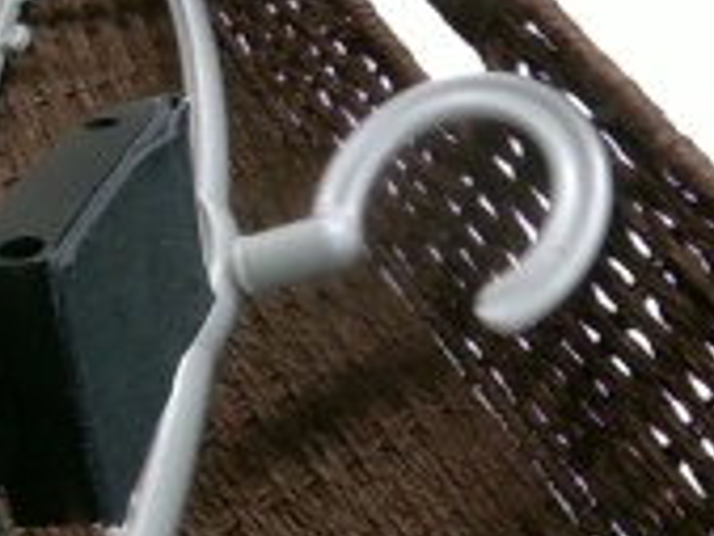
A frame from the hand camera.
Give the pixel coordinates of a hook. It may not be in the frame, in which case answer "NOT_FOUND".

(572, 192)

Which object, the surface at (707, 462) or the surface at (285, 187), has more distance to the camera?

surface at (285, 187)

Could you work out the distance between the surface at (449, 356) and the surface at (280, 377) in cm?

5.0

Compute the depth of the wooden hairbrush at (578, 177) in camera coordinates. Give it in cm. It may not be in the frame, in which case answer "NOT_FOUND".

NOT_FOUND

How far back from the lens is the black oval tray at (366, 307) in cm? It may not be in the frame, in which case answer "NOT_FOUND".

NOT_FOUND

